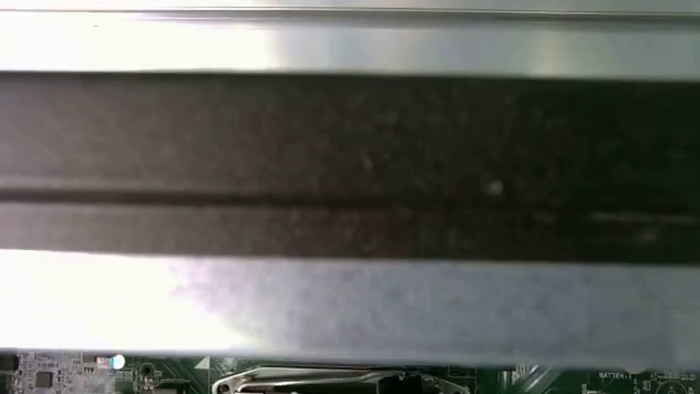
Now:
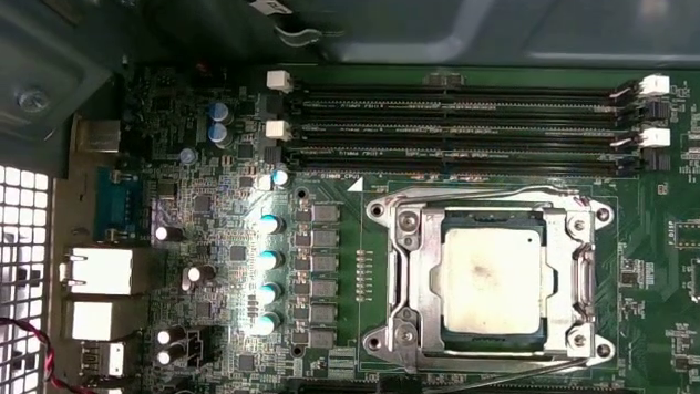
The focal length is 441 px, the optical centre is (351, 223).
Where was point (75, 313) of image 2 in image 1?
out of view
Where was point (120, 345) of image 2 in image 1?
out of view
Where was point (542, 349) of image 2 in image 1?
out of view
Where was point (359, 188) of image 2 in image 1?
[206, 366]
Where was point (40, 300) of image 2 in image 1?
out of view
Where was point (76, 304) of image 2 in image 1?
out of view
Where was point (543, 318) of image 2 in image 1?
out of view
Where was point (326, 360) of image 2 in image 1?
out of view
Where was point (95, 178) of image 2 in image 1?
out of view
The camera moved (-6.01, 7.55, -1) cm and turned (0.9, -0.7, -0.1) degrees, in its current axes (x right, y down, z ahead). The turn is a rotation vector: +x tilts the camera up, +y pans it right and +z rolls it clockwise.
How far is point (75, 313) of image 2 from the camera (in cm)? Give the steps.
Match in image 1: out of view, so can't triangulate
Depth by eye ~ 16.0 cm
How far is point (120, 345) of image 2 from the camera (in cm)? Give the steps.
Match in image 1: out of view, so can't triangulate
Depth by eye ~ 17.2 cm
